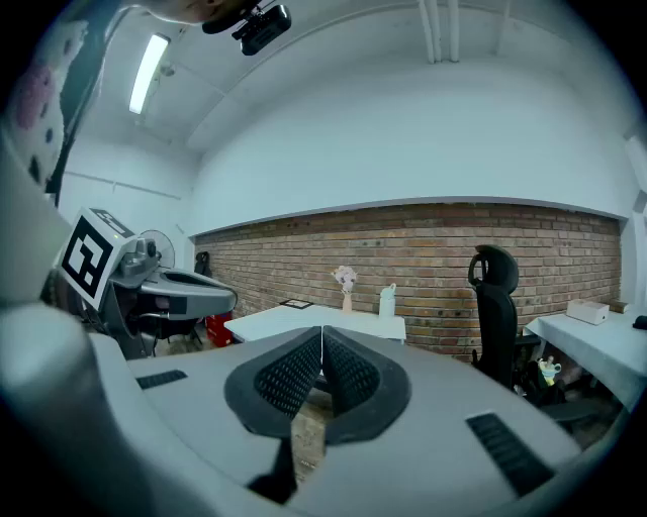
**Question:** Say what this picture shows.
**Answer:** It is a fisheye view from a gripper of a room with white tables, a black office chair and a partly brick wall.

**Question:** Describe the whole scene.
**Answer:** A gripper with dark, textured fingers is in the foreground, facing a room with a white upper wall and a brick lower wall. A white table ahead holds a vase of pale flowers and a light-coloured bottle, with a black office chair to its right and another table beyond that. On the left is some equipment with a black-and-white square marker, and a bright light is on the ceiling.

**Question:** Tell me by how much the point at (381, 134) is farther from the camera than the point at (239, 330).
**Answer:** 12.8cm

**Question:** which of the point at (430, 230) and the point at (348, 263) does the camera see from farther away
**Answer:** the point at (348, 263)

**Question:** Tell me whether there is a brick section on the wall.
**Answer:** Yes, the lower part of the wall is brick.

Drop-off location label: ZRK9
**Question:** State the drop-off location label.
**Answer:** The label is ZRK9.

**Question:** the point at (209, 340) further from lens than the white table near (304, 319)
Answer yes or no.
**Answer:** yes

